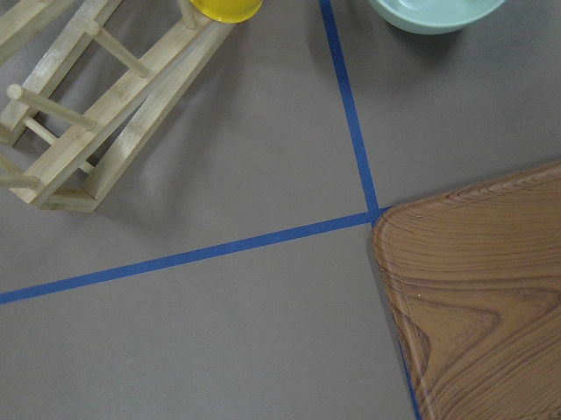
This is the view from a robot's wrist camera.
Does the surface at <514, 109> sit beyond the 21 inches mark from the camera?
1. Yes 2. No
2
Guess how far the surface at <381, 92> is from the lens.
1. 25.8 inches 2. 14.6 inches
2
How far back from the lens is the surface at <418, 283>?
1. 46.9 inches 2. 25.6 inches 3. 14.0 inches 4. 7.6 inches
3
